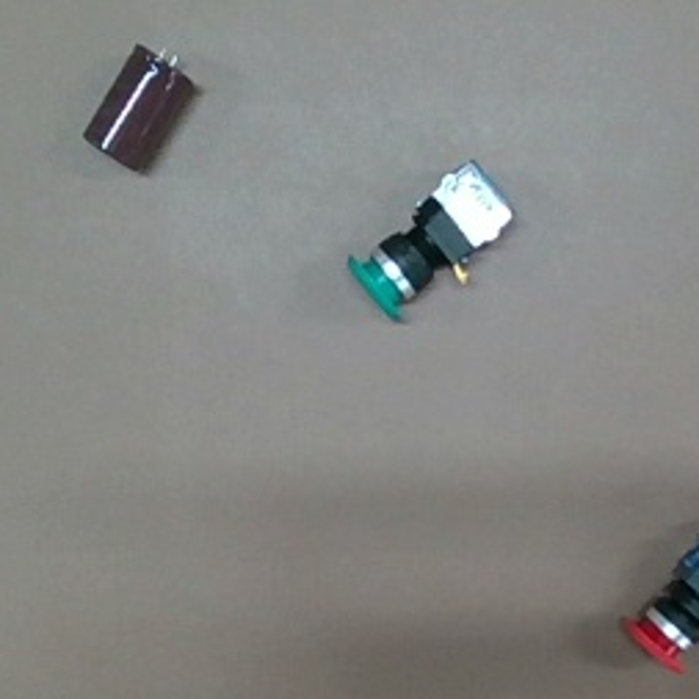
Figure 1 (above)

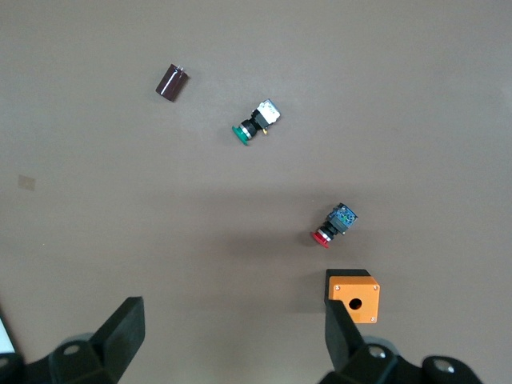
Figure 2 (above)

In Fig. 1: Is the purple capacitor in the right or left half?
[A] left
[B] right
A
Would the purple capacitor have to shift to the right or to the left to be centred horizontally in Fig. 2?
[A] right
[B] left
A
